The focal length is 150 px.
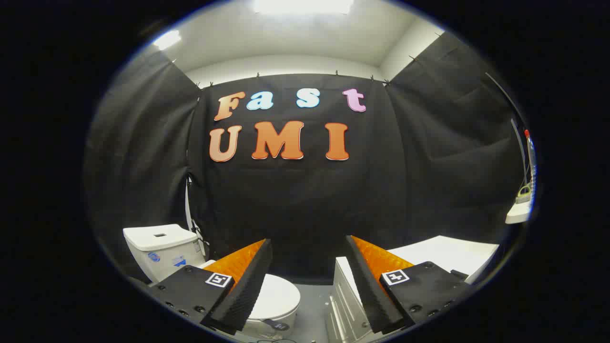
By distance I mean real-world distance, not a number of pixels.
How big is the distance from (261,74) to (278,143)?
1.031 meters

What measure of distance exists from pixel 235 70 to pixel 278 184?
170.1 cm

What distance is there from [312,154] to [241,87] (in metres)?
1.109

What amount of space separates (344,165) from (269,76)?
49.07 inches

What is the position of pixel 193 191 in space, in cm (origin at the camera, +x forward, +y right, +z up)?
(120.4, -115.9, -20.1)

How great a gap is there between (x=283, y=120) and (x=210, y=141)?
0.735 meters

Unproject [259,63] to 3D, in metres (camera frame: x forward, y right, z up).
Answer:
(1.286, -0.603, 1.532)

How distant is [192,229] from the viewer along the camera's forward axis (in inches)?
48.29

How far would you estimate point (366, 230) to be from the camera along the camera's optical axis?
1087mm

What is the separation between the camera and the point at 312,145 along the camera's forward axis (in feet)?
3.714

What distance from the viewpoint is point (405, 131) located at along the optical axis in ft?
3.530

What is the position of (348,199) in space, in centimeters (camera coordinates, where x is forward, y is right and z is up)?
(110.0, 29.0, -21.7)

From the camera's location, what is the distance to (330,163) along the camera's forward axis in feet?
3.668

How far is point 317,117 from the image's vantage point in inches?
44.90

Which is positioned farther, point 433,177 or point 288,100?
point 288,100

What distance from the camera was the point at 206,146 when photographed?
1.194 m

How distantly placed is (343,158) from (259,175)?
0.656m

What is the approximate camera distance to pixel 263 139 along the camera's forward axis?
115.1cm

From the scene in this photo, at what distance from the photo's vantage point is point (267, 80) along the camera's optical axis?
1201mm
